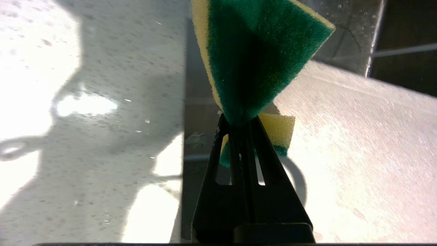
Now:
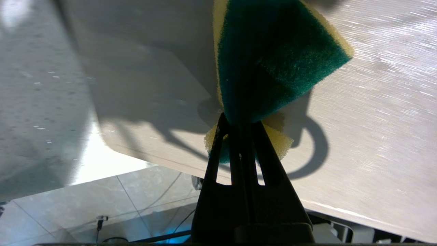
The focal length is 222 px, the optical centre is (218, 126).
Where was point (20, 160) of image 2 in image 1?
out of view
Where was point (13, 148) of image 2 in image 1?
out of view
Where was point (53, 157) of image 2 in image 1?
out of view
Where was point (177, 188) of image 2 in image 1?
out of view
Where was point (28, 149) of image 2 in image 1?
out of view
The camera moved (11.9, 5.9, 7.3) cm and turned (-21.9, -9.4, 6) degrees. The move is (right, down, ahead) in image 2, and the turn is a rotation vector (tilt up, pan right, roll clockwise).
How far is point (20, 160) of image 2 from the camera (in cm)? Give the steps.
In image 1: out of view, so can't triangulate
Depth by eye ~ 23.1 cm
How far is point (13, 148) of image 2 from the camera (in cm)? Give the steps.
In image 1: out of view, so can't triangulate
Depth by eye ~ 22.2 cm
